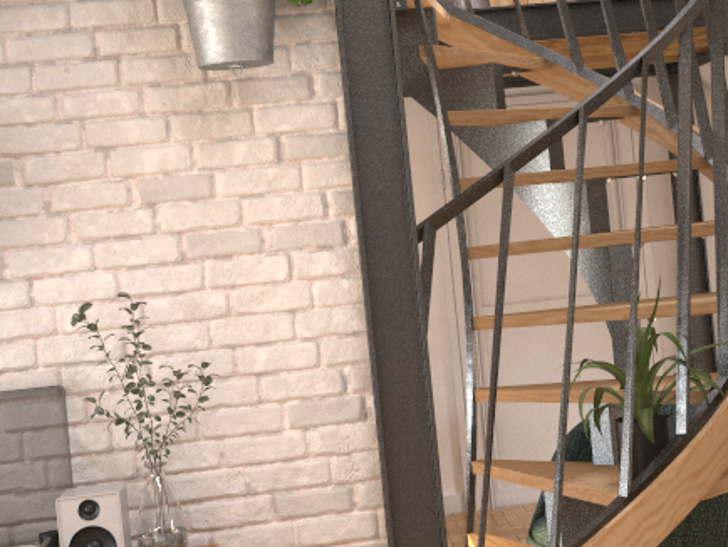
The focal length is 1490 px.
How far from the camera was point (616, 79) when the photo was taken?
3.90m

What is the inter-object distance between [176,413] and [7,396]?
1.39 ft

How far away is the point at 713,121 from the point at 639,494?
1106mm

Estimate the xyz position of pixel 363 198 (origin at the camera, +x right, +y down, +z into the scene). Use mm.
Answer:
(0, -179, 3586)

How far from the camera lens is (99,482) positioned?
11.9 feet

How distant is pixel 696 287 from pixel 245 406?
17.0 ft

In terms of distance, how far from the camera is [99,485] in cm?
347

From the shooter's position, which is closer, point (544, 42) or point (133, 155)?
point (133, 155)

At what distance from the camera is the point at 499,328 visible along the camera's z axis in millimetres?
3818

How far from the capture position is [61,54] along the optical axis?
11.8 feet

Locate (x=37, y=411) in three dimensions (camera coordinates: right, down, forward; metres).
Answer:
(-0.75, 0.32, 3.61)

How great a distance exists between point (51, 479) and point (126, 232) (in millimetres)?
599

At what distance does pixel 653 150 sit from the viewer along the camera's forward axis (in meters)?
8.39

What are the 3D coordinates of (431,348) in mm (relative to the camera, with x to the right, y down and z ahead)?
(385, 419, 8395)

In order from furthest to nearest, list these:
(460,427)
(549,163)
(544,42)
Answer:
(460,427) > (544,42) > (549,163)

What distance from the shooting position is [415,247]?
3.54 meters

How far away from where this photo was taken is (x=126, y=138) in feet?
11.8

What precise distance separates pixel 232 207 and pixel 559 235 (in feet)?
6.15

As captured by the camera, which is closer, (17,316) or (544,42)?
(17,316)

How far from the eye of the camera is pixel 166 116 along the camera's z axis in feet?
11.8

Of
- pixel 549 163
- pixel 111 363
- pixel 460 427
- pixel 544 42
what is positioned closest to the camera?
pixel 111 363

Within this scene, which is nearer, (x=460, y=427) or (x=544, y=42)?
(x=544, y=42)

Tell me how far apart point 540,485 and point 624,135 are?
4.32 meters
